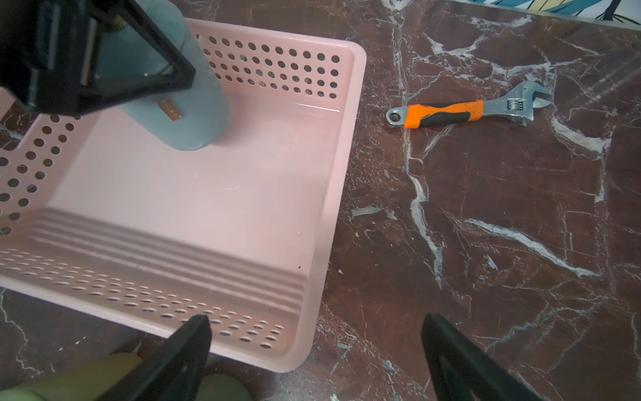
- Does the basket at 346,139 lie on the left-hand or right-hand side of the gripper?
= right
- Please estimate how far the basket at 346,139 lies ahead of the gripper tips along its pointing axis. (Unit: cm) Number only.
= 12.1
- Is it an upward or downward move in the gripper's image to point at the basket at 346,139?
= up
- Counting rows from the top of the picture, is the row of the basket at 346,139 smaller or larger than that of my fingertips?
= smaller
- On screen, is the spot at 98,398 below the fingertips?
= yes
